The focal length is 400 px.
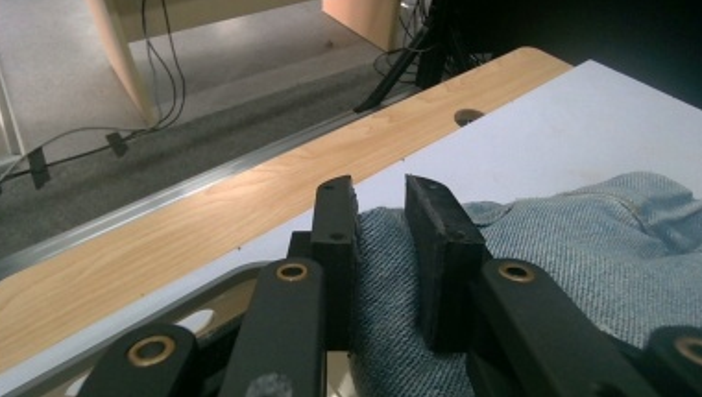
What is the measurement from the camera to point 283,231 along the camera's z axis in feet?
1.210

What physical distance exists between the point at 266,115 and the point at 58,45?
120.8 centimetres

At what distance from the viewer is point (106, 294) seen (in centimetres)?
33.6

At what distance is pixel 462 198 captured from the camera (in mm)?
410

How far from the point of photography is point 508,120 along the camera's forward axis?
1.656 ft

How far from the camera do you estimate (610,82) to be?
580 mm

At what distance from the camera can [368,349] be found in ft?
0.289

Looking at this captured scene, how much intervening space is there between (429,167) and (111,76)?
1.815 metres

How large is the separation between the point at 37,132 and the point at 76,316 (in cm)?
154.8

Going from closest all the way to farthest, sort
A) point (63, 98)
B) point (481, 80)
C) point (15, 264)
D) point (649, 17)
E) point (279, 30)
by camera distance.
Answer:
point (481, 80) < point (649, 17) < point (15, 264) < point (63, 98) < point (279, 30)

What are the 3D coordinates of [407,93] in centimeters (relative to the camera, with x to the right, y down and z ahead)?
(23.7, -44.6, 171.6)

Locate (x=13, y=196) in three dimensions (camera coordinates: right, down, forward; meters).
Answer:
(-1.095, -0.006, 1.257)

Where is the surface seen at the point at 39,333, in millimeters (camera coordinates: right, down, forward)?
(-250, 108, 309)

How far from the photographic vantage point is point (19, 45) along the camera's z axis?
1.887 m

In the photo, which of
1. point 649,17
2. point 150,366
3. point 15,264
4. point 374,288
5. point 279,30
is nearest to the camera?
point 150,366

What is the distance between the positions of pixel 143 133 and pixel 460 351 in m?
1.647

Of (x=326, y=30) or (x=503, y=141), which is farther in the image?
(x=326, y=30)

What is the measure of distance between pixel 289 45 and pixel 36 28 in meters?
1.313

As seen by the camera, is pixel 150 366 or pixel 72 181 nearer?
pixel 150 366

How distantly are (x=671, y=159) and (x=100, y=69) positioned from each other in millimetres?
2069

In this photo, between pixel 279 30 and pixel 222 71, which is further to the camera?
pixel 279 30

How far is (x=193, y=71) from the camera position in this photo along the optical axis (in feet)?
5.855

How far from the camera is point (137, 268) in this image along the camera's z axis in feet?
1.163
